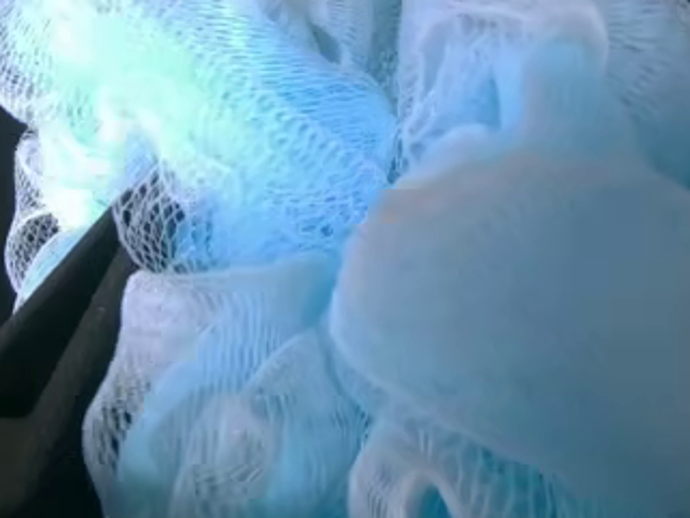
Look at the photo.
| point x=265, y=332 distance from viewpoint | 93 mm |
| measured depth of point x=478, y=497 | 79 mm |
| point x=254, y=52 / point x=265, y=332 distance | 38 mm |
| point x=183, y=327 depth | 94 mm |
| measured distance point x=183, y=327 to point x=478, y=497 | 43 mm |
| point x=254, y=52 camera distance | 96 mm |
